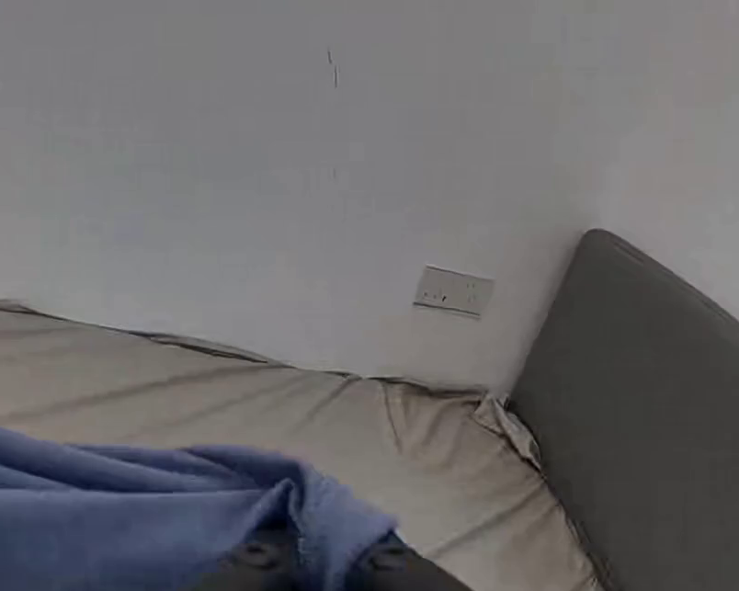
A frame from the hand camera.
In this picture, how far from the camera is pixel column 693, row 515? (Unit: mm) 682 mm
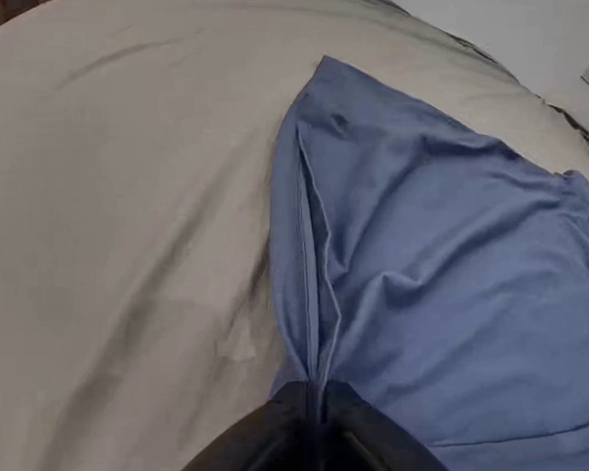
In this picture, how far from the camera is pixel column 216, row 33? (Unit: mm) 403 mm
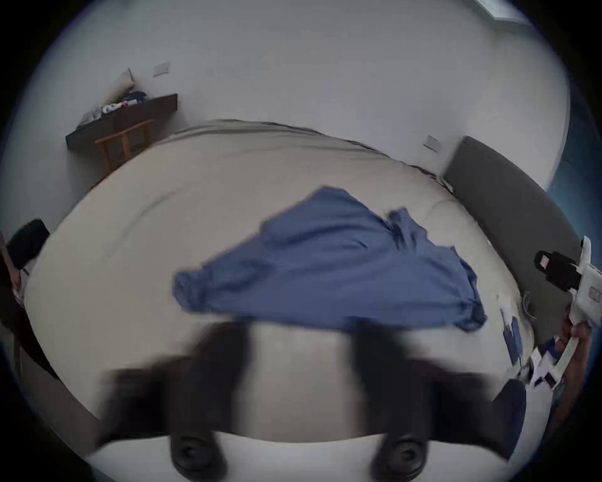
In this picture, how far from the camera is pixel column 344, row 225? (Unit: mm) 400 mm
